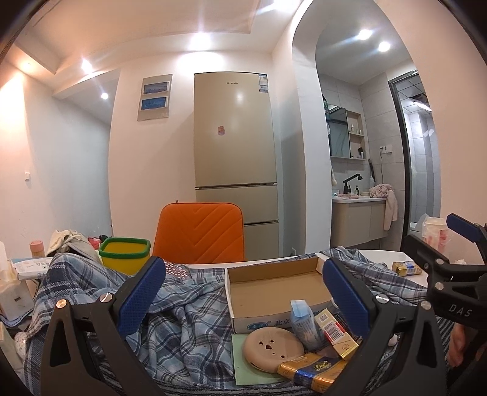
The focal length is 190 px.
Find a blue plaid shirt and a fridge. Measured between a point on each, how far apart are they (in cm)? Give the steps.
Blue plaid shirt: pixel (189, 323), depth ~ 25.1 cm
Fridge: pixel (234, 146), depth ~ 113.4 cm
Difference in the image plane ~ 55.1 cm
Depth difference = 113.4 - 25.1 = 88.3 cm
Distance = sqrt(difference in the image plane**2 + depth difference**2) = sqrt(55.1**2 + 88.3**2) = 104.1 cm
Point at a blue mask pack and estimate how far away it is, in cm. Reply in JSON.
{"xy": [301, 320], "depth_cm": 18.8}
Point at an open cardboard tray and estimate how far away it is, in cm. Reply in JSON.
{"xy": [274, 289], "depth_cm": 37.4}
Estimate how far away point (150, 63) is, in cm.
140.2
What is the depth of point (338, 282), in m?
0.085
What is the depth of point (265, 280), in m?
0.420
